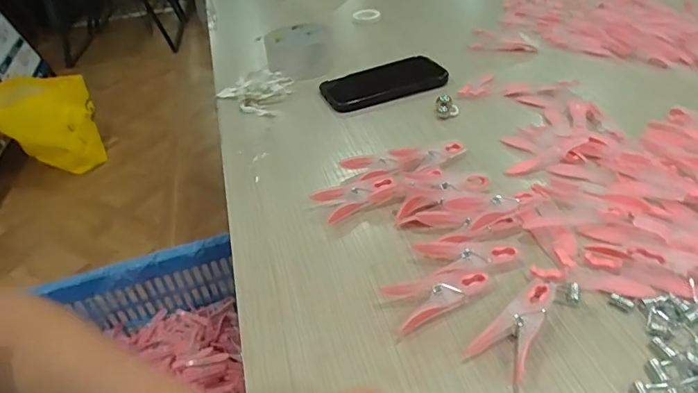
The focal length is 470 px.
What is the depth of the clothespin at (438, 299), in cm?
32.3
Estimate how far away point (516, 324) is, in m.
0.30
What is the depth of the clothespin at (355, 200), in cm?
41.6
